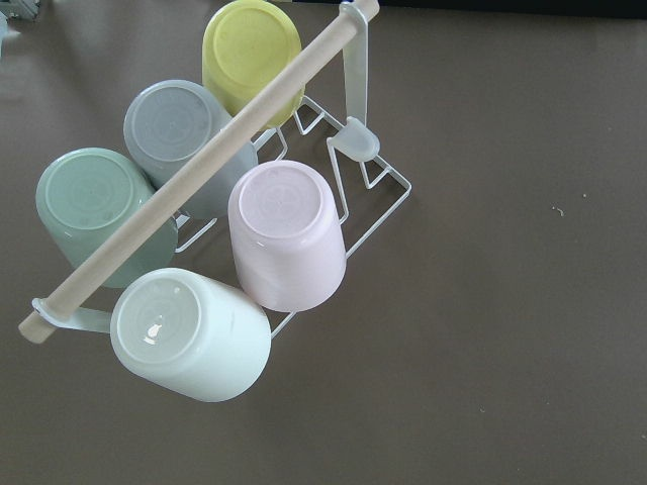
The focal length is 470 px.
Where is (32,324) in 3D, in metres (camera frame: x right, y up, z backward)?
(-0.140, -0.038, -0.225)

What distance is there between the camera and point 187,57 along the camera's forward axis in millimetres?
452

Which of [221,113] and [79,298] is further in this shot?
[221,113]

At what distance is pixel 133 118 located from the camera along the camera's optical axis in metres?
0.261

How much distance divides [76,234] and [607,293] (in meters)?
0.391

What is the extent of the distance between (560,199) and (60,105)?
1.532ft

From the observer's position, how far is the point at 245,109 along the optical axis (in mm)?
246

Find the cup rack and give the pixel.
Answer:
(334, 153)

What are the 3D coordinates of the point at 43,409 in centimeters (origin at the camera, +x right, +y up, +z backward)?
(-23.3, -13.7, -38.9)

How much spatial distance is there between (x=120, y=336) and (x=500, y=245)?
30.3 centimetres

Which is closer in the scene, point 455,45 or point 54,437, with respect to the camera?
point 54,437

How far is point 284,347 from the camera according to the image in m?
0.390

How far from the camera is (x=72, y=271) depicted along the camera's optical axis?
0.413m

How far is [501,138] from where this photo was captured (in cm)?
41.8

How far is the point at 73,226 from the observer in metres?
0.251

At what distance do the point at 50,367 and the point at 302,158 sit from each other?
0.922 feet

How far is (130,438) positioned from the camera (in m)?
0.381

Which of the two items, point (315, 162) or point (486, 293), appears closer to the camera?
point (486, 293)
